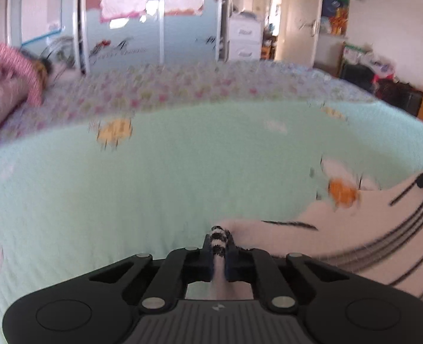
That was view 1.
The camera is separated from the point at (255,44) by 197.2 centimetres.
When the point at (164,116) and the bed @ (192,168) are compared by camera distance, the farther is the point at (164,116).
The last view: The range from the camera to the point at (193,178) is 29.9 centimetres.
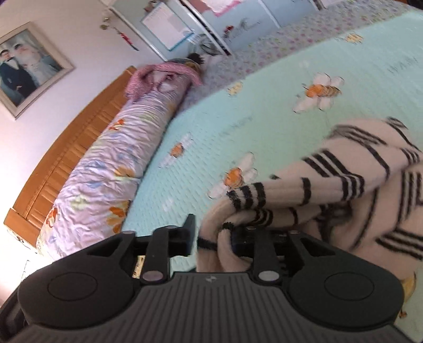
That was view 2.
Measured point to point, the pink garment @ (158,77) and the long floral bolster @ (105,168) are 73.8 centimetres apart.
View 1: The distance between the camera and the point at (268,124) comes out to 45.6 centimetres.
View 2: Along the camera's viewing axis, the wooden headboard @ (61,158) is 97.7 centimetres out.
